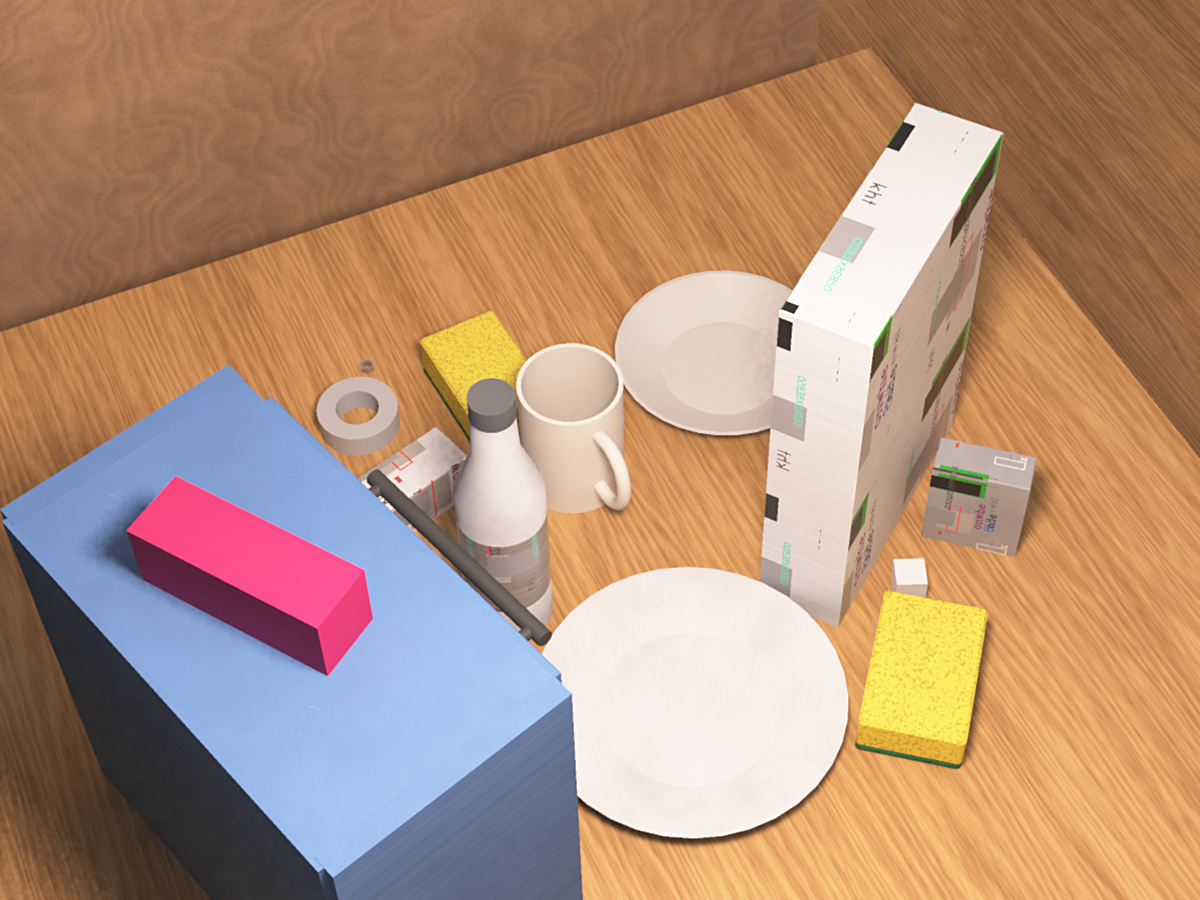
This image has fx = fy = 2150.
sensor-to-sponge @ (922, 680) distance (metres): 1.41
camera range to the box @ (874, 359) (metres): 1.26
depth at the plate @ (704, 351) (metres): 1.63
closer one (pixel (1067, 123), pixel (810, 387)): pixel (810, 387)
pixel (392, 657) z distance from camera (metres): 1.14
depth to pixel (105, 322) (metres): 1.67
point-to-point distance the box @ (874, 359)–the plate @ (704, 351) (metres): 0.38
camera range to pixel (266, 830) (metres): 1.11
